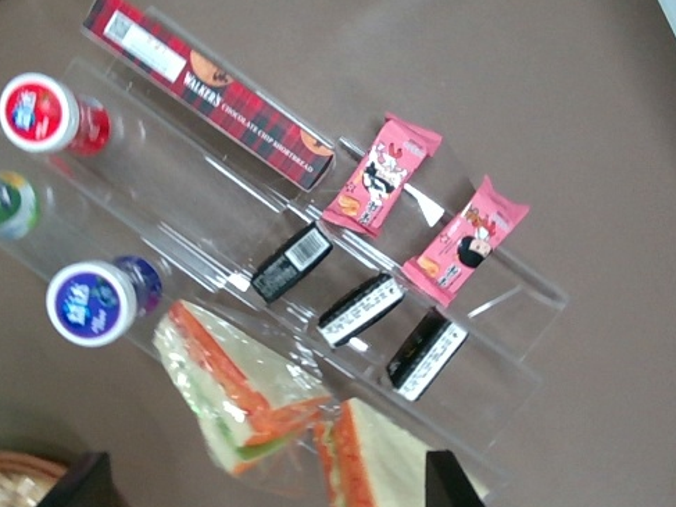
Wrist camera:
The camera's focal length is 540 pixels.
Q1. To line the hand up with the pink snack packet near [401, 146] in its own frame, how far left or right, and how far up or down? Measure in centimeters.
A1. You'd move 9.5 cm right and 12.6 cm up.

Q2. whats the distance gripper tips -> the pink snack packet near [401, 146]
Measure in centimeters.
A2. 39.2 cm from the fingertips.

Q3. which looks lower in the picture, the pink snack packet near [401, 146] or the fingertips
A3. The fingertips are lower in the picture.

